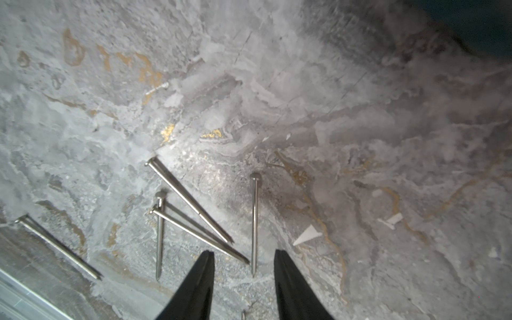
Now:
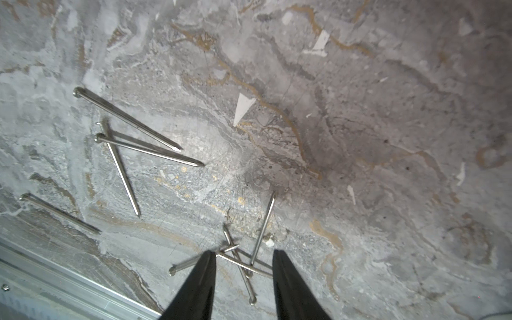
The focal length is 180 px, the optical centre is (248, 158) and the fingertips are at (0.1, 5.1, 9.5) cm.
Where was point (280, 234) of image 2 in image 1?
out of view
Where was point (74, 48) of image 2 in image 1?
[162, 122]
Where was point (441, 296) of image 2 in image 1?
out of view
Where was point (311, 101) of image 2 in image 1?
[367, 253]
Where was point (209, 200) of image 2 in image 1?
[239, 289]
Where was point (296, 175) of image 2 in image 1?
[328, 297]
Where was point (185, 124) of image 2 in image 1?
[247, 226]
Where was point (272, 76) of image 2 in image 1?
[345, 225]
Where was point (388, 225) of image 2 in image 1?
out of view
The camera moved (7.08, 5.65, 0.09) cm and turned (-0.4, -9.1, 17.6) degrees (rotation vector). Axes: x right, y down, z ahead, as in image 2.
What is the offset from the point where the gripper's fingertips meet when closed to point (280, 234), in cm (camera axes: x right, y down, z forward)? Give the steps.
Same point in image 1: out of view, so can't triangulate
Depth ≈ 13.1 cm
Right of the camera ≈ 2.3 cm
Down from the camera ≈ 5.2 cm
Offset = (right, down, depth) - fingertips = (2.3, 5.2, 13.1) - (0.1, 5.1, 9.5) = (2.2, 0.1, 3.6) cm
Between the fingers? no
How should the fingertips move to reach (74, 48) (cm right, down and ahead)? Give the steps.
Same point in image 1: (162, 122)
Lens distortion: small
With the camera's turn undone = (162, 122) rotated by (0.4, 9.1, -17.6) degrees = (188, 145)
Disparity in x = 188 - 74 = 114 px
Pixels from centre = 188 - 248 = -60 px
Depth = (focal length · move right - pixels from centre · move ahead) / disparity = (180 · 7.08 - (-60) · 0.09) / 114 = (1274.4 - (-5.4)) / 114 = 1279.8 / 114 = 11.2 cm
Right of the camera ≈ -10.9 cm
Down from the camera ≈ -6.4 cm
Offset = (right, down, depth) - fingertips = (-10.9, -6.4, 11.2) - (0.1, 5.1, 9.5) = (-11.0, -11.5, 1.7) cm
Between the fingers? no
